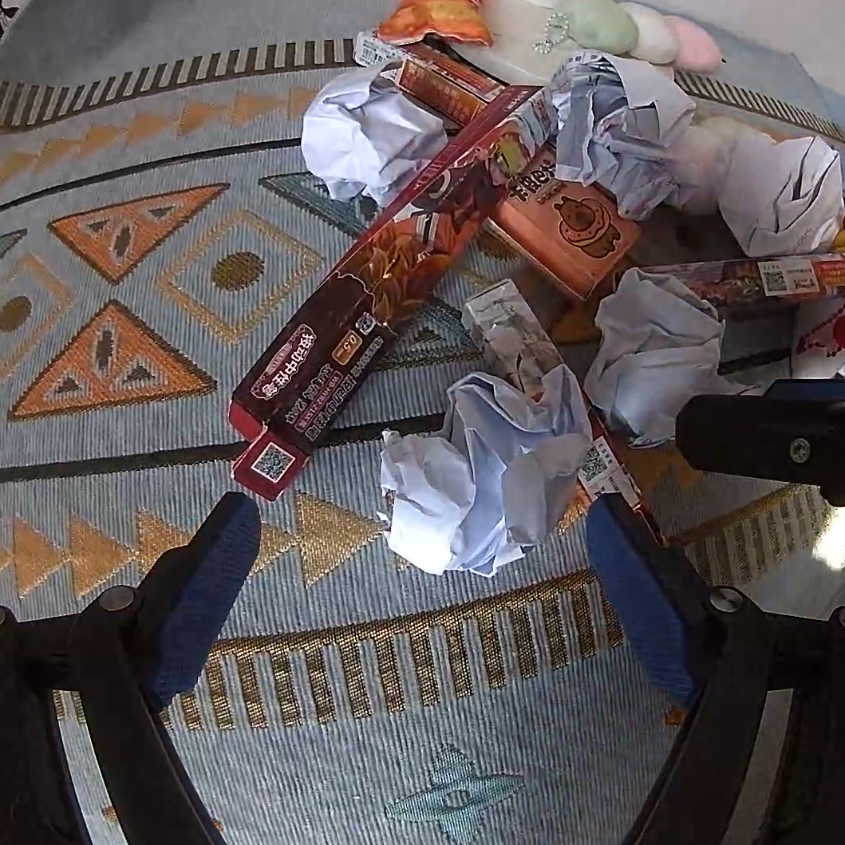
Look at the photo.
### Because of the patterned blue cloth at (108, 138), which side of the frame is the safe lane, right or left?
Right.

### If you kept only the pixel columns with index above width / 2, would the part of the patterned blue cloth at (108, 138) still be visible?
No.

